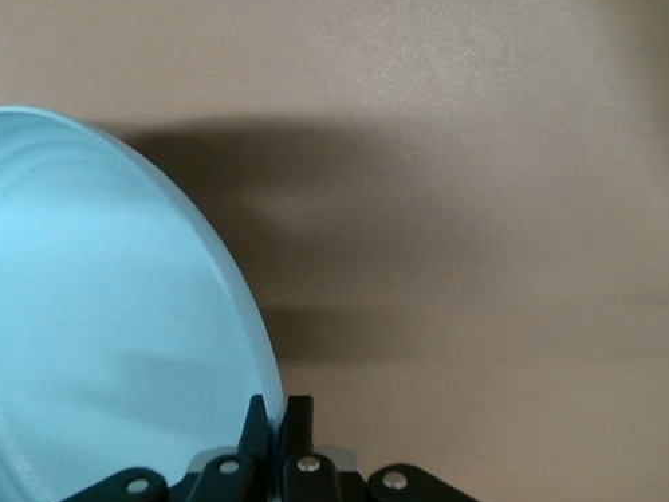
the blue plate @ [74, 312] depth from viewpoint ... 20.8 cm
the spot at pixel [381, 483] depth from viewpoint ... 11.0 cm
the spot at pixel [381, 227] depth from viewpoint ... 23.7 cm
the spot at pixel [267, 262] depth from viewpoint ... 24.3 cm
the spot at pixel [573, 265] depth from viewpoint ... 23.9 cm
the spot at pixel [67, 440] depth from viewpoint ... 22.5 cm
